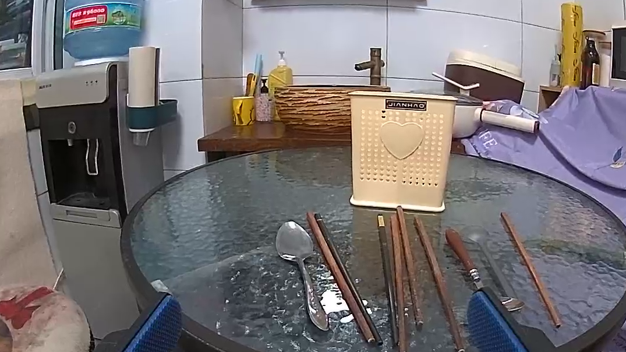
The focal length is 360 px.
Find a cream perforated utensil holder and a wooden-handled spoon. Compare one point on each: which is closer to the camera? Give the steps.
Cream perforated utensil holder: at (402, 154), depth: about 46.1 cm
Wooden-handled spoon: at (466, 259), depth: about 33.2 cm
Comparison: 33.2 < 46.1
Answer: wooden-handled spoon
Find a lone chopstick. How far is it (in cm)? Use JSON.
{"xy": [531, 270], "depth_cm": 30.8}
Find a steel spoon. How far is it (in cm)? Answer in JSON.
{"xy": [300, 264], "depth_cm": 33.8}
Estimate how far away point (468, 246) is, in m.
0.377
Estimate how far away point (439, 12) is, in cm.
127.0
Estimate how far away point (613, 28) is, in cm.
84.9
